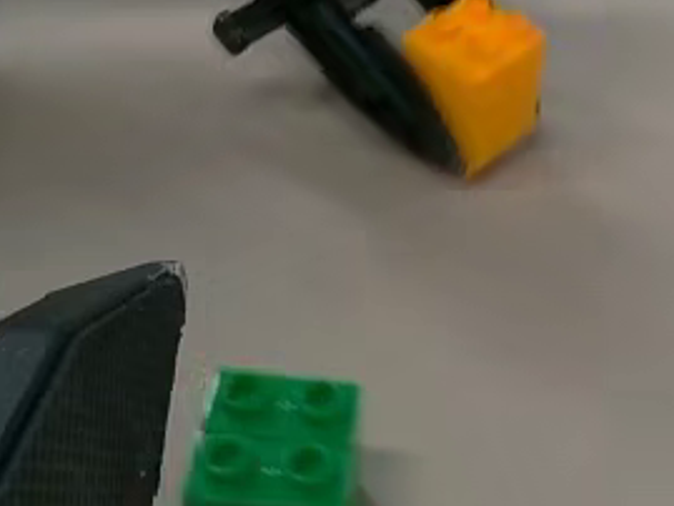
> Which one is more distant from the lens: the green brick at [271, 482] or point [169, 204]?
The more distant is point [169, 204].
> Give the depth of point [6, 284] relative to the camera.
27.8 centimetres, roughly.
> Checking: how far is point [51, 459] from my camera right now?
I'd say 7.2 centimetres.
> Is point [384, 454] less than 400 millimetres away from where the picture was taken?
Yes
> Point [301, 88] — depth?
About 34.0 centimetres from the camera.
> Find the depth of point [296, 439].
I'd estimate 19.4 centimetres.
